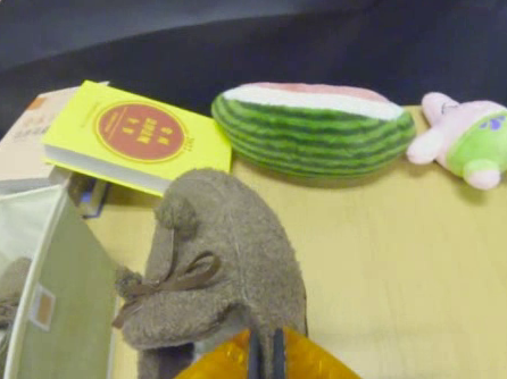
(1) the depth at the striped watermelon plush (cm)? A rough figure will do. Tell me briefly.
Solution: 45 centimeters, roughly.
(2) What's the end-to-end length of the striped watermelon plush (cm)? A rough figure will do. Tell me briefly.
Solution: 27 centimeters end to end.
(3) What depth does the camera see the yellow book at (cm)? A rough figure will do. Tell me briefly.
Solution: Close to 48 centimeters.
